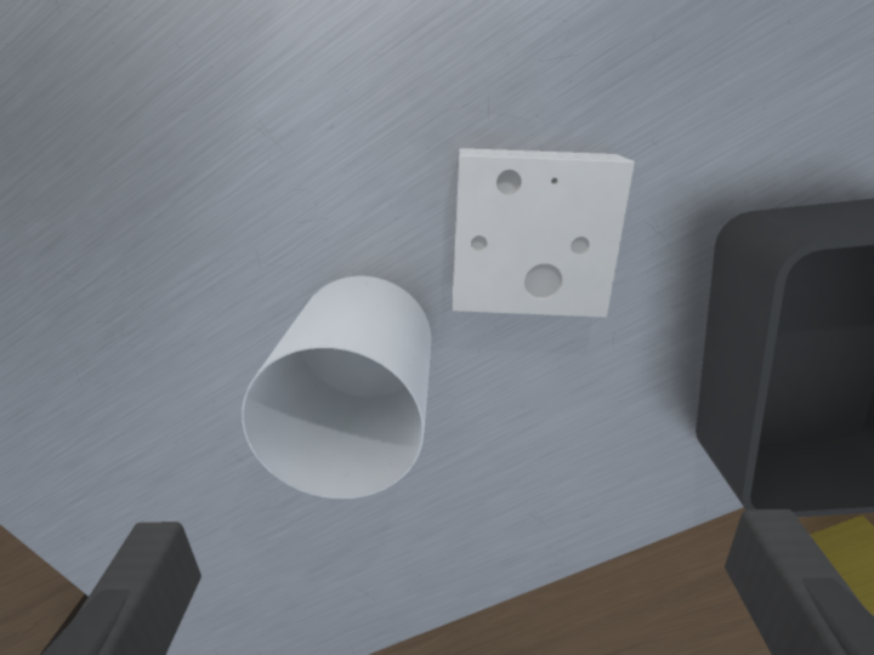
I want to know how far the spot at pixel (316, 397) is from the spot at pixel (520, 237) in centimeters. 22.5
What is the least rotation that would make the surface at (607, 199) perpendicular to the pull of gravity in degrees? 0
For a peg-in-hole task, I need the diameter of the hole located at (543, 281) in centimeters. 2.9
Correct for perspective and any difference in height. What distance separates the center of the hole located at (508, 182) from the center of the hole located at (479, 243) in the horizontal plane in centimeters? 4.8
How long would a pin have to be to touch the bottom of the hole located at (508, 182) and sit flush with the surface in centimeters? 1.1
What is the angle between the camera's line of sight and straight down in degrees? 24
